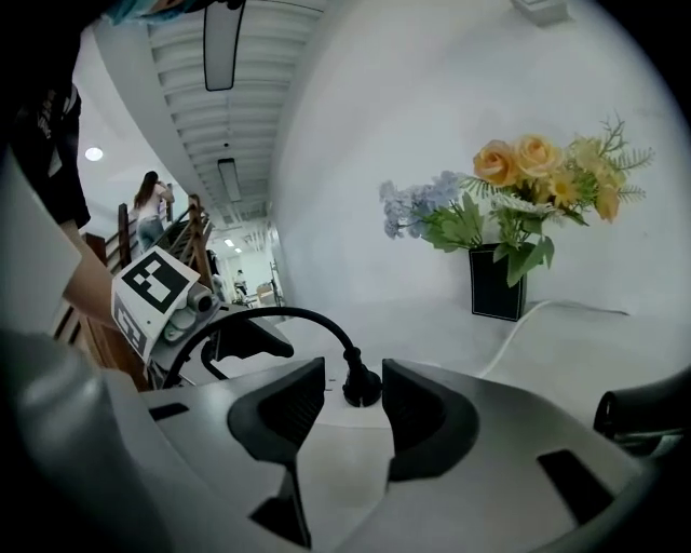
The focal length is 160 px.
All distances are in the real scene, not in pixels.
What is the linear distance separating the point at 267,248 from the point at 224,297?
1499 millimetres

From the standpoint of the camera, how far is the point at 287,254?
7.638 feet

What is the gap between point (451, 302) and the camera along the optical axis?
1.105 feet

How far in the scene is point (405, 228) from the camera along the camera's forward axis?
251 millimetres

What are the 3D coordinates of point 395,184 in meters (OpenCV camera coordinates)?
(0.152, -0.292, 0.457)

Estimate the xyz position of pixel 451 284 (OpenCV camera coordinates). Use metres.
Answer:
(0.268, 0.018, 0.375)

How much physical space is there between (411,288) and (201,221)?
10.924 feet

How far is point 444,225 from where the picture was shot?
7.85 inches

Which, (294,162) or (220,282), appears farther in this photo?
(220,282)

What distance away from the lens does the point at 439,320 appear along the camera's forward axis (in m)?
0.285

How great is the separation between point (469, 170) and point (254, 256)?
420.1cm

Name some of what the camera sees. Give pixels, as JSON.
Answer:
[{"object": "plug", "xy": [363, 387]}]

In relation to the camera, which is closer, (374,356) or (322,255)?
(374,356)

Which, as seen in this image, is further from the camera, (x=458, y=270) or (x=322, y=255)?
(x=322, y=255)

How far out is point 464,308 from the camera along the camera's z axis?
0.292m

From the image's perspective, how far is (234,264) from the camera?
11.291 feet

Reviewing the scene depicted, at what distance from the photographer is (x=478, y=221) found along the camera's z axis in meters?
0.213

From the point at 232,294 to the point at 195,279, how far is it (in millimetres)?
4102
